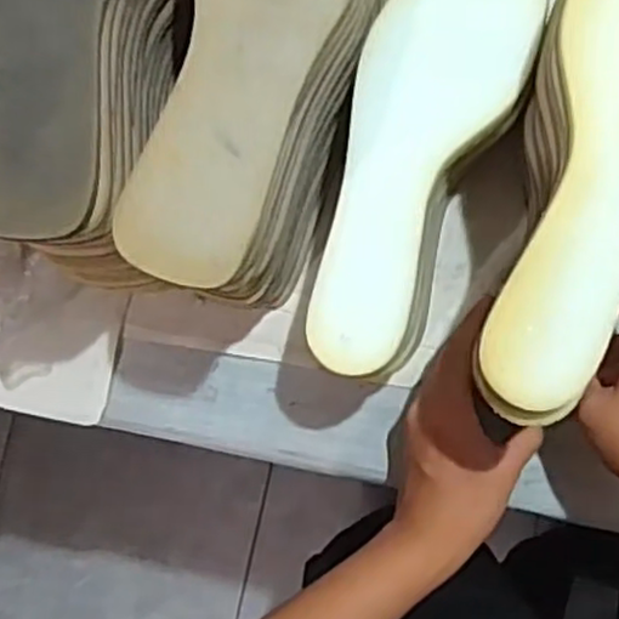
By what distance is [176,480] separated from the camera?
132.5 centimetres

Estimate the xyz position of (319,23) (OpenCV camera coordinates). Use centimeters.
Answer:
(0.6, -12.7, 38.4)

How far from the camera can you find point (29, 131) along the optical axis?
38.8 centimetres

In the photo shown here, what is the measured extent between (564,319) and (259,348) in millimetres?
232

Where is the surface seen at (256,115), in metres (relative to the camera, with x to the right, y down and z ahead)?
(-0.022, -0.084, 0.380)

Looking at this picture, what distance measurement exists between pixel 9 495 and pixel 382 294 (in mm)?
1117

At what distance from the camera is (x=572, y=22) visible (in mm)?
373

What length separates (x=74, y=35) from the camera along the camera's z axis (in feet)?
1.302

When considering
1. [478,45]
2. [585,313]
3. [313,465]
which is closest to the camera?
[585,313]

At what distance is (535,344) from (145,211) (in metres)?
0.179

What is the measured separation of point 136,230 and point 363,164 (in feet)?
0.398

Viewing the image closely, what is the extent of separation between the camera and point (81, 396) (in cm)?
55.5

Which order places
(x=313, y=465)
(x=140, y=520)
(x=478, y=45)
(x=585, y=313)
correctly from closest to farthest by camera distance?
(x=585, y=313), (x=478, y=45), (x=313, y=465), (x=140, y=520)

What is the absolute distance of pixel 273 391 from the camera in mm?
537

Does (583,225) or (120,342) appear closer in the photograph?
(583,225)

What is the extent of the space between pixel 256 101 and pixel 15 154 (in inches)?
4.17

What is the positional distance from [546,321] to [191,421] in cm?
26.4

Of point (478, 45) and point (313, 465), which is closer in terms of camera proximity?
point (478, 45)

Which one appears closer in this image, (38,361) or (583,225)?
(583,225)

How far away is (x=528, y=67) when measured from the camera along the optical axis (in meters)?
0.432

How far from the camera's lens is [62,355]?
1.829ft

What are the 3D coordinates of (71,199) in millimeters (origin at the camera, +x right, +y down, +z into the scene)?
(-100, -47, 379)

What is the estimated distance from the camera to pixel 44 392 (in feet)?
1.832
